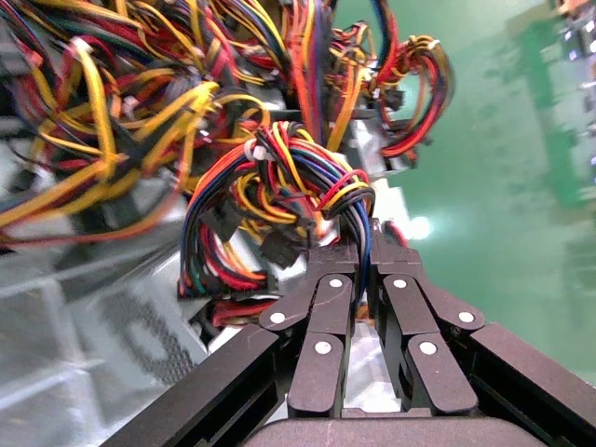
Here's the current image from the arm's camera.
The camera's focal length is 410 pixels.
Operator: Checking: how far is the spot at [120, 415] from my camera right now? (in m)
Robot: ~0.37 m
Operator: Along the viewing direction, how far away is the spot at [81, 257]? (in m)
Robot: ~0.34 m
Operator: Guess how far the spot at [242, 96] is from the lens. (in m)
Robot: ~0.23 m
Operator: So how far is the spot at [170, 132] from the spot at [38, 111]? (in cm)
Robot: ~9 cm
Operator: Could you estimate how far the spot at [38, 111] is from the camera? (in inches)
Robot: ~9 in
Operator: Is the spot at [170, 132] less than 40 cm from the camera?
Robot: yes
